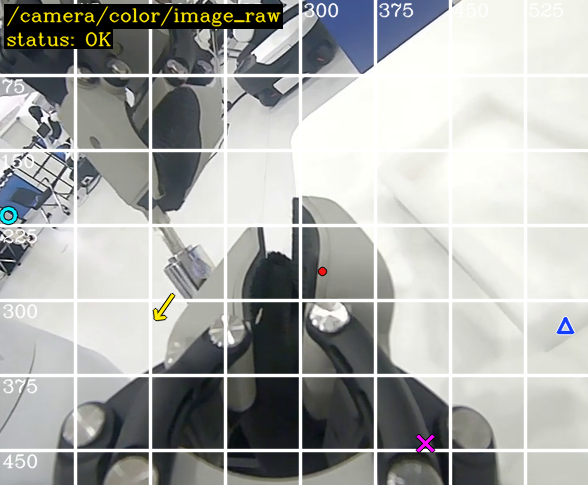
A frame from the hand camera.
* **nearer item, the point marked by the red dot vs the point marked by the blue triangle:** the point marked by the red dot
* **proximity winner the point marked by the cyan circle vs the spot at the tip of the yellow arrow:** the spot at the tip of the yellow arrow
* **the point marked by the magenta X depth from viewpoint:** 6.6 cm
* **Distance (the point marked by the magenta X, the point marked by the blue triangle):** 27.0 cm
